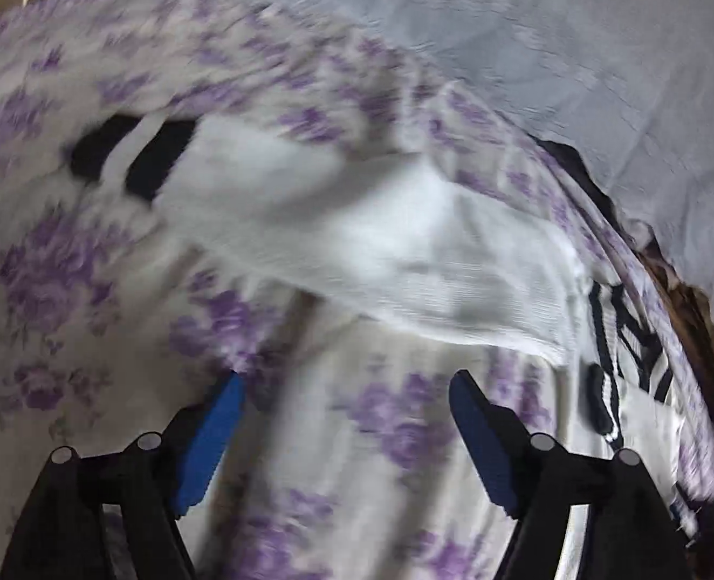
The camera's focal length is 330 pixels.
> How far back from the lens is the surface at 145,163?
13.7 centimetres
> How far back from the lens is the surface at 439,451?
12.9 centimetres
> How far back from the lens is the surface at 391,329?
15.4 centimetres
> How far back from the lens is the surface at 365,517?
10.0 centimetres
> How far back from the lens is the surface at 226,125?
17.1 centimetres
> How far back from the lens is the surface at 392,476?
11.4 centimetres
